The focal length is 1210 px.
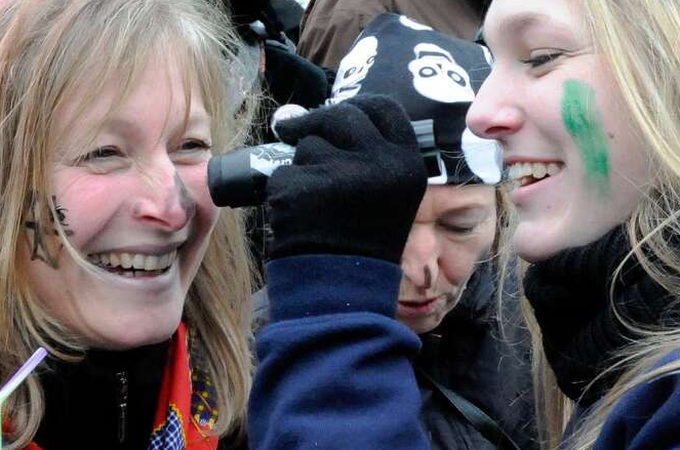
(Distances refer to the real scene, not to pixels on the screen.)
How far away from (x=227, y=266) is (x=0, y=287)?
522 millimetres

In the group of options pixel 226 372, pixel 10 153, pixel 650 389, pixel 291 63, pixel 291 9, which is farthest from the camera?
pixel 291 9

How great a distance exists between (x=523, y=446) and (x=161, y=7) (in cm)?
112

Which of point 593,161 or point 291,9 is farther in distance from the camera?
point 291,9

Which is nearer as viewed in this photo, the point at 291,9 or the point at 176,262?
the point at 176,262

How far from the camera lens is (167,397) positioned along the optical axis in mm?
2180

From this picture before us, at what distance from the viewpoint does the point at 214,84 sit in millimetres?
2236

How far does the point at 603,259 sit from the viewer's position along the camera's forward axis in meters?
1.66

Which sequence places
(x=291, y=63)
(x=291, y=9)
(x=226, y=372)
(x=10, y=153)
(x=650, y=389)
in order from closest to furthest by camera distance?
(x=650, y=389)
(x=10, y=153)
(x=226, y=372)
(x=291, y=63)
(x=291, y=9)

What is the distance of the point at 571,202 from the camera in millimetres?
1736

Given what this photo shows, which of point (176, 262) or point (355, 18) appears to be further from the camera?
point (355, 18)

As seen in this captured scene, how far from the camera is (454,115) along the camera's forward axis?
2439 millimetres

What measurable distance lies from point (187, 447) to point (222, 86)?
26.5 inches

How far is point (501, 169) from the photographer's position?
92.8 inches

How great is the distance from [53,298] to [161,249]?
20 centimetres

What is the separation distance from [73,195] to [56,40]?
27 centimetres

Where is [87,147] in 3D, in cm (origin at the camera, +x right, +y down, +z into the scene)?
(-42, -13, 199)

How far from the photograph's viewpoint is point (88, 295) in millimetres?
1999

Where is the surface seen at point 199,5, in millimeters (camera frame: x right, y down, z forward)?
(-279, -436, 2384)

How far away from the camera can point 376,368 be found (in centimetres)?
165

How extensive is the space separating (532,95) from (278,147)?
0.40m

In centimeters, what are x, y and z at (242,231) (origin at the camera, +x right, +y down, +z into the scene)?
(-20, 1, 243)

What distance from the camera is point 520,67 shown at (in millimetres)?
1779
